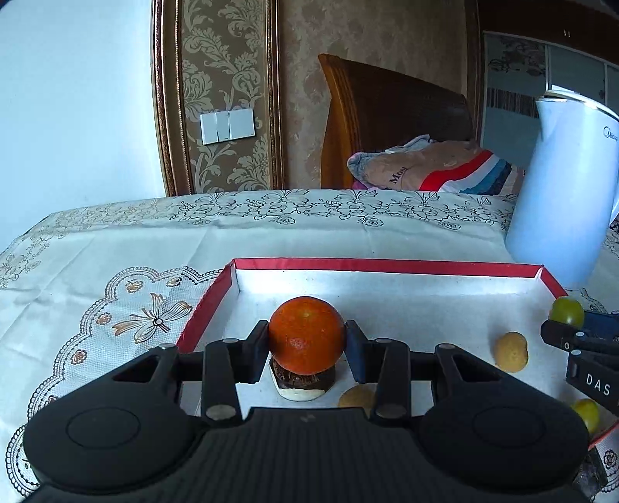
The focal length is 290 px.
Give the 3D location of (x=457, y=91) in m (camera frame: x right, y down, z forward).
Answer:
(1.301, -1.426, 1.950)

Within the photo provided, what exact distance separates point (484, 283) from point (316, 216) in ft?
0.816

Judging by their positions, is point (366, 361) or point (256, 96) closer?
point (366, 361)

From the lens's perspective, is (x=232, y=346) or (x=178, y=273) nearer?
(x=232, y=346)

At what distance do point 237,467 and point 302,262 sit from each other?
8.28 inches

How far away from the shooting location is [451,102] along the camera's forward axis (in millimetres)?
1734

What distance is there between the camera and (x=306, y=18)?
2.706ft

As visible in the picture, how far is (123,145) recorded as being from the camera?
0.626 metres

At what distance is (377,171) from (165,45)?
2.602 ft

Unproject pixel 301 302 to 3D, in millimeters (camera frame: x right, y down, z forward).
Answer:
(-2, 23, 144)

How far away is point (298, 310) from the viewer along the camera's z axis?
0.139 meters

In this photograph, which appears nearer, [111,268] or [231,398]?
[231,398]

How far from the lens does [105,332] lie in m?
0.213

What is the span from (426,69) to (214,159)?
1603 millimetres

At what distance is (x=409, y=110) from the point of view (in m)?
1.316

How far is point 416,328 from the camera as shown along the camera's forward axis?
0.720ft

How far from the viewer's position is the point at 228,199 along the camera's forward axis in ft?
1.572

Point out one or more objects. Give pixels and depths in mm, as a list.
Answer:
- red tray (387, 266): 249 mm
